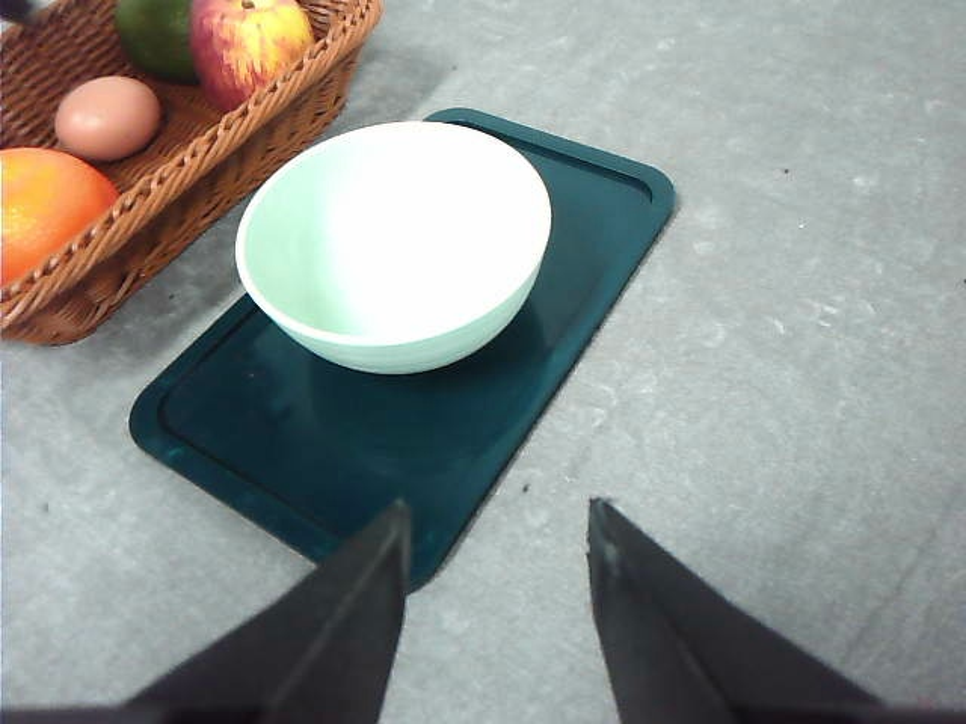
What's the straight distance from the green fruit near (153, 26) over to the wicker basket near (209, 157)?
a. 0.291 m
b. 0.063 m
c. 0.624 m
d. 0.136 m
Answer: d
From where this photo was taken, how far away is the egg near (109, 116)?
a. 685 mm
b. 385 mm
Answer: b
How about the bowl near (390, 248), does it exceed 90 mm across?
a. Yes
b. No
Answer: a
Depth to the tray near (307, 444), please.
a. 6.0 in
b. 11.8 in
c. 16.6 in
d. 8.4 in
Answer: b
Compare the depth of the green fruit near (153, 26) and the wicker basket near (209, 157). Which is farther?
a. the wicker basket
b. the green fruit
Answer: b
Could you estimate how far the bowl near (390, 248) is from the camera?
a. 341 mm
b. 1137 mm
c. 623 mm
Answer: a
